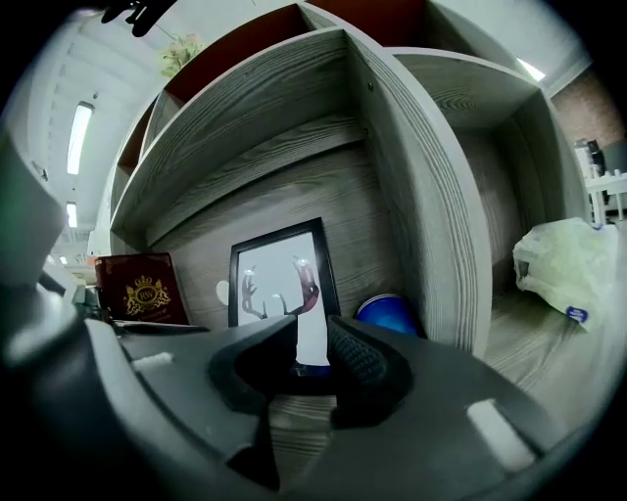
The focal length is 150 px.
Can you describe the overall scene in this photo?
A gripper is reaching into a grey wood-grain shelving unit, seen through a wide fisheye lens. Several items sit in its compartments, including a framed picture, a dark red box with a gold crest, something blue and a pale plastic bag. Ceiling lights of a bright room show in the background.
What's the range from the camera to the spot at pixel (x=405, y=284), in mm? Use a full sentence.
The spot at pixel (x=405, y=284) is at a depth of 171 mm.
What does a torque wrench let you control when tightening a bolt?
How much turning force is applied
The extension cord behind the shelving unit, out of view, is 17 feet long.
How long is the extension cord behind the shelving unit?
The extension cord is 17 feet long.
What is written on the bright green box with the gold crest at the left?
The box with the gold crest is dark red or maroon, not bright green, and its gold emblem seems to include some letters in the middle.
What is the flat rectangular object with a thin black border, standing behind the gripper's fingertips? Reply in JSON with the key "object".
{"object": "picture frame"}
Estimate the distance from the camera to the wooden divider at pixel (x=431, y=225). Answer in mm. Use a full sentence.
The estimated depth of the wooden divider at pixel (x=431, y=225) from the camera is 85 mm.
